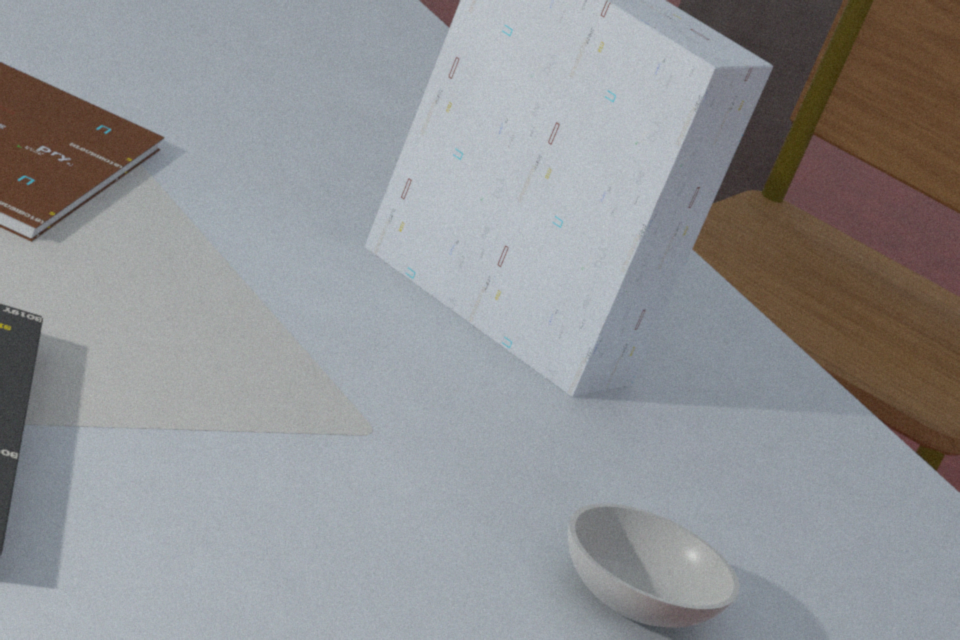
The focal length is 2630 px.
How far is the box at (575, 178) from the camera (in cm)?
156.1
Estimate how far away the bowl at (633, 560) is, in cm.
126.3
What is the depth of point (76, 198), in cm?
146.1
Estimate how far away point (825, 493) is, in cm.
150.4
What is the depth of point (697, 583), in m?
1.316
